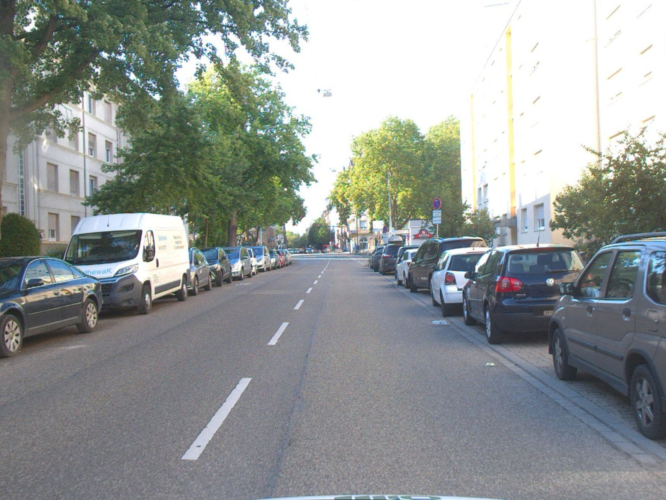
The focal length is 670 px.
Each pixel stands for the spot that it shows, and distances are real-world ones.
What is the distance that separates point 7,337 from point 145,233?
6946mm

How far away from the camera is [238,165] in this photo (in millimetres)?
49050

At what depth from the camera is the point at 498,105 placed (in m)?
47.9

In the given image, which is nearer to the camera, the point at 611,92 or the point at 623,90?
the point at 623,90

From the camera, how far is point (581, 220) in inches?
1150

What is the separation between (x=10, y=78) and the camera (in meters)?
19.6

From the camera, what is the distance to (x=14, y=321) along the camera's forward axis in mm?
10160

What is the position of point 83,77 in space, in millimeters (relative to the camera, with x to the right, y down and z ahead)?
(-7631, -5040, 20815)

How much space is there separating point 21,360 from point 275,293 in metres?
12.5

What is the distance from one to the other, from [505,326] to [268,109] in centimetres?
5433

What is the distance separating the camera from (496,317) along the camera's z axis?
34.0 feet

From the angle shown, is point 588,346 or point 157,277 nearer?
point 588,346

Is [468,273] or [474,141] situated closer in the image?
[468,273]

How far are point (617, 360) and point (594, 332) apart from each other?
1.86ft

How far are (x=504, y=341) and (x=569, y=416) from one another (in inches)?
180

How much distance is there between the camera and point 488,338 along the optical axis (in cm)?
1086

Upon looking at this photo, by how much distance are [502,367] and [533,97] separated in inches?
1229

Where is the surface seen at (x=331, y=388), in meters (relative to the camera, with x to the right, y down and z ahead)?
(-0.01, 1.40, 7.15)

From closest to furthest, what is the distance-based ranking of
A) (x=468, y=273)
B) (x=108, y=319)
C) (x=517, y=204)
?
(x=468, y=273), (x=108, y=319), (x=517, y=204)

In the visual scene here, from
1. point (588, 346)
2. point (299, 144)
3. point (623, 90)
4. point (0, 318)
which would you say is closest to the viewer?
point (588, 346)

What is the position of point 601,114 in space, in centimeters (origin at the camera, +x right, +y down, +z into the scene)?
(1337, -644, 3311)

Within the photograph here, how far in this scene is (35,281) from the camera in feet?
35.4

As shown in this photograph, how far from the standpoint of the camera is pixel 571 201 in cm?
2834
